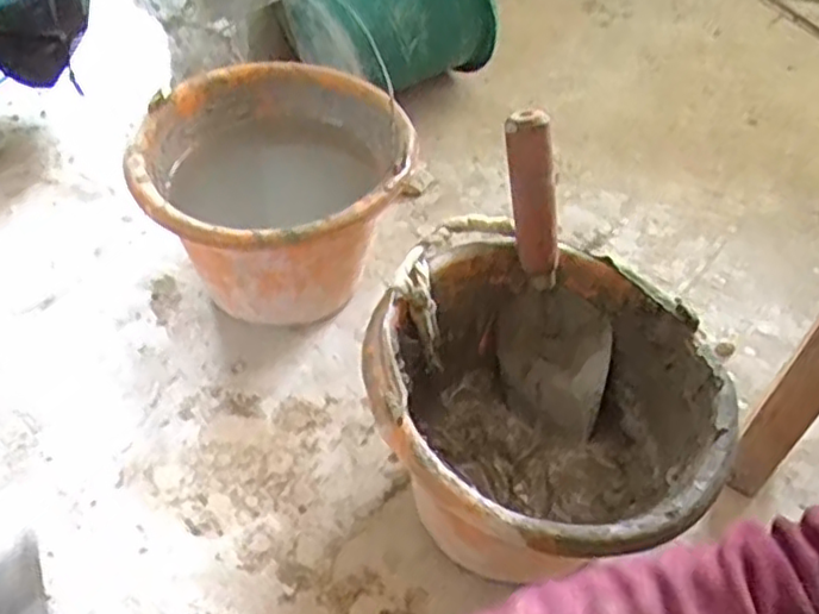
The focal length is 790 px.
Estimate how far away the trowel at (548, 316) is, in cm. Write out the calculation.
Endpoints: (548, 114), (548, 430)
True size ≈ 25.4 cm
Apparent size = 430 - 114 = 316 px
Depth = focal length × true size / apparent size = 790 × 25.4 / 316 = 63.5 cm
